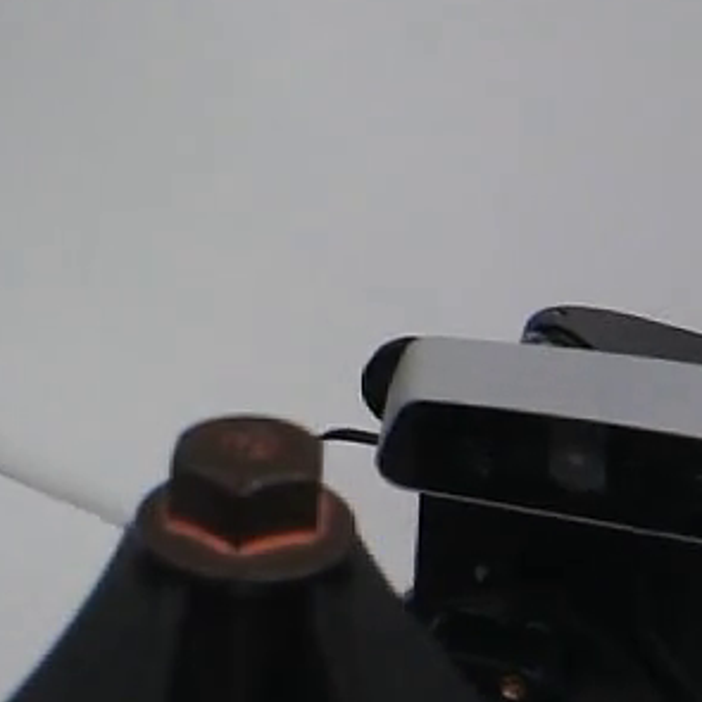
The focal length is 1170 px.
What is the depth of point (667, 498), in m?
0.20
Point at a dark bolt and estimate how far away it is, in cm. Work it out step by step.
Position in the image: (243, 481)
Endpoints: (173, 477), (320, 486)
Size in pixels = √((320 - 173)² + (486 - 477)²) = 147 px
Actual size ≈ 1.3 cm
Distance = focal length × actual size / size in pixels = 1170 × 1.3 / 147 = 10.3 cm
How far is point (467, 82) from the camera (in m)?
0.58
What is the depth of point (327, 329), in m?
0.65
